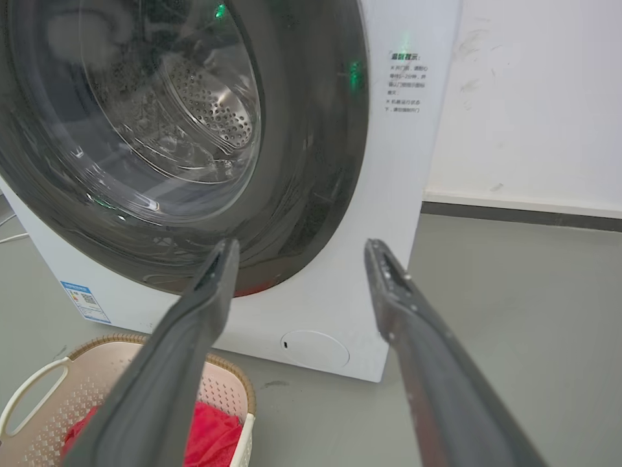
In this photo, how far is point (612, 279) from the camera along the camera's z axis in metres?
0.752

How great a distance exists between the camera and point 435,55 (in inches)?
9.92

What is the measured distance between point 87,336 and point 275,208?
0.600 m

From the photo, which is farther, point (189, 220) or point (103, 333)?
point (103, 333)

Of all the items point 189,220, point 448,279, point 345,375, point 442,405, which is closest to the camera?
point 442,405

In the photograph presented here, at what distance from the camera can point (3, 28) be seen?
298 mm

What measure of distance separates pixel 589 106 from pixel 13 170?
1096 mm

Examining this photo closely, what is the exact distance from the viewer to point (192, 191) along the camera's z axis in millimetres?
420

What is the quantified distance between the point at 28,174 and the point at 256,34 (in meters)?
0.363

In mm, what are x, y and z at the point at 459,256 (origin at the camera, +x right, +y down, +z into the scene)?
(380, 59, 837)

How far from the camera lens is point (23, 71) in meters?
0.330

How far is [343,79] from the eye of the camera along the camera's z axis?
0.760 feet

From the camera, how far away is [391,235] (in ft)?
1.192

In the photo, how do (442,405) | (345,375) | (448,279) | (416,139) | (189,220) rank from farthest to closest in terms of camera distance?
(448,279) > (345,375) > (189,220) > (416,139) > (442,405)

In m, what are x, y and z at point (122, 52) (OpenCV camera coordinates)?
(-0.218, -0.210, 0.350)

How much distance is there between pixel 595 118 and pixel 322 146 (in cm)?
82.3

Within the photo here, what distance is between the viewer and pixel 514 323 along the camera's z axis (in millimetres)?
665

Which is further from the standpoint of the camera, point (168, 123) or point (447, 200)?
point (447, 200)

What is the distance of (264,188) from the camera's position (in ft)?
1.049

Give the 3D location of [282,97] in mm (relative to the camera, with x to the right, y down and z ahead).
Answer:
(-24, -111, 259)

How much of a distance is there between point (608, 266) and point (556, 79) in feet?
1.534

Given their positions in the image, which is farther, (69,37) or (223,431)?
(223,431)

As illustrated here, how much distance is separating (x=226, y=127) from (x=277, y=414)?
465mm
